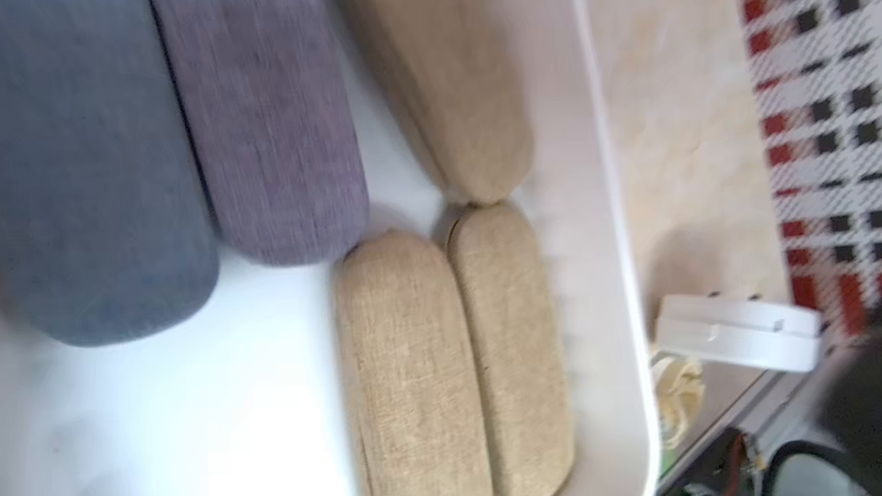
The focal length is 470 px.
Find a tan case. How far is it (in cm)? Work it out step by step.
Pixel: (409, 376)
Opposite edges: (354, 420), (479, 398)
Size in pixels = √((479 − 354)² + (420 − 398)²) = 127 px
True size ≈ 6.0 cm
Depth = focal length × true size / size in pixels = 470 × 6.0 / 127 = 22.2 cm
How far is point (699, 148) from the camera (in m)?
0.412
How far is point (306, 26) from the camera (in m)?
0.182
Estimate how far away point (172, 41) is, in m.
0.163
